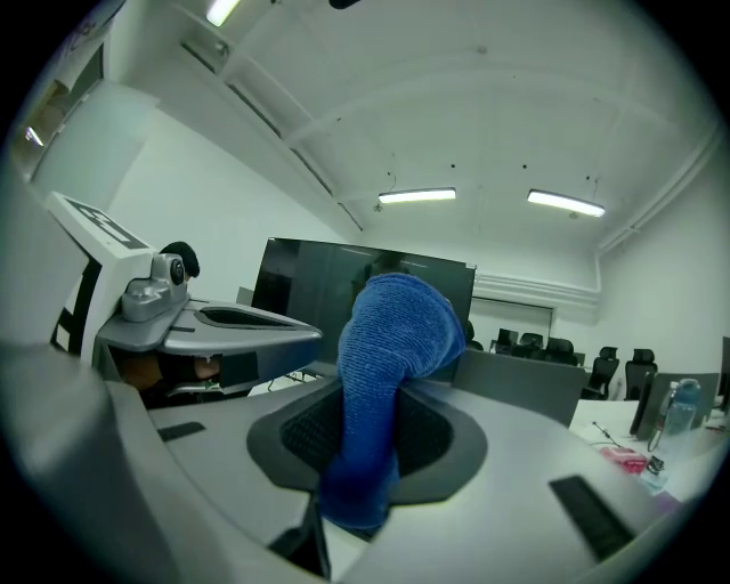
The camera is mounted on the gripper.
### Work out whether the spot at (397,362) or the spot at (233,181) is the more distant one.
spot at (233,181)

### Compute the norm of the vector from the spot at (305,251) to the spot at (493,210). [feet] Just the number.
11.1

### Quick one: depth of the spot at (258,248) (feet)? Just the number.
6.8

### So how far away from us is the spot at (305,251) in this picture (feet)? Just the number.
1.5

### What's the depth of the spot at (483,331) in this frame (feet)? Just the number.
9.1

